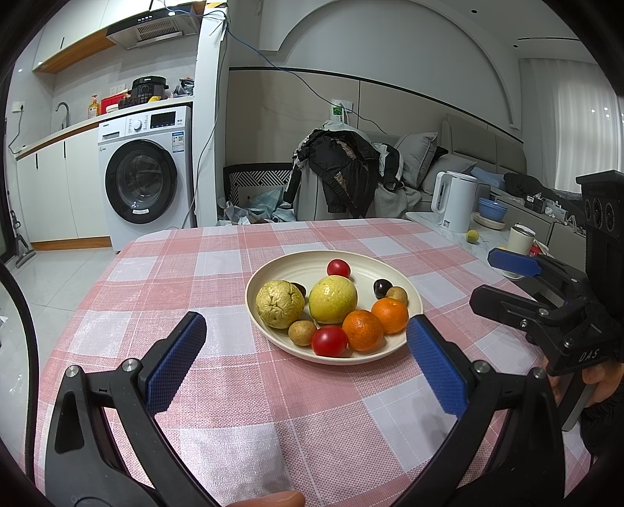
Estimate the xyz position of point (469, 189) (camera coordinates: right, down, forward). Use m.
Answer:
(0.623, -0.207, 0.741)

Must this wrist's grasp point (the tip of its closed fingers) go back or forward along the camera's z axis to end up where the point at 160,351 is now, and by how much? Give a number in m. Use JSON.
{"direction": "back", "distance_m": 0.064}

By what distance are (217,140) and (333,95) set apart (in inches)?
38.60

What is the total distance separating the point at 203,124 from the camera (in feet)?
3.54

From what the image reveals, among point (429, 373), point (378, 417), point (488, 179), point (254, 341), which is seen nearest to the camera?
point (429, 373)

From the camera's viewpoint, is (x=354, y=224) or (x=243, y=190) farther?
(x=243, y=190)

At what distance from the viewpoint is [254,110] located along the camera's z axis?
1549mm

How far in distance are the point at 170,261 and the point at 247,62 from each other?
5.711 feet

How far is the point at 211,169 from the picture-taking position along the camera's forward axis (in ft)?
3.93

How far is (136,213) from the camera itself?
109.0 centimetres

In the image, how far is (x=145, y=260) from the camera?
337mm

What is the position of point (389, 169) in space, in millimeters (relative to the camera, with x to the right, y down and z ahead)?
(475, -422, 1250)

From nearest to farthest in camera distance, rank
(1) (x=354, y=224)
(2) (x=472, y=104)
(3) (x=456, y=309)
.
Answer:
1. (3) (x=456, y=309)
2. (1) (x=354, y=224)
3. (2) (x=472, y=104)

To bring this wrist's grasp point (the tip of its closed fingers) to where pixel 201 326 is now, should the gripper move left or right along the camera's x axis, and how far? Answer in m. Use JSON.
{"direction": "left", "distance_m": 0.046}

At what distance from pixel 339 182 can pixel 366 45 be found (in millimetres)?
1512

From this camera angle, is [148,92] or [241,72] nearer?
[148,92]

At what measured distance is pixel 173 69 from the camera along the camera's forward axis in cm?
126.9

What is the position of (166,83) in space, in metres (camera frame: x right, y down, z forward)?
(-1.071, -1.236, 1.302)

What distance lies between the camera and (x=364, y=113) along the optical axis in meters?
1.70

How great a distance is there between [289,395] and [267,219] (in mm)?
1482

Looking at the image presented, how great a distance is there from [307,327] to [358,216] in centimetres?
101.6

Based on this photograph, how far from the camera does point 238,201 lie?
5.848 feet

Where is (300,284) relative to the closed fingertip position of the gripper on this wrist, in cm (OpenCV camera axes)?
(-0.6, 1.7, 17.3)

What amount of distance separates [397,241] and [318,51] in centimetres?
180.1

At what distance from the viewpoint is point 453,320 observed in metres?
0.24

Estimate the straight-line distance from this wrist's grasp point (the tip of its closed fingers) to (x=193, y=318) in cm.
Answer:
6.2

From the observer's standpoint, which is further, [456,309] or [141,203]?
[141,203]
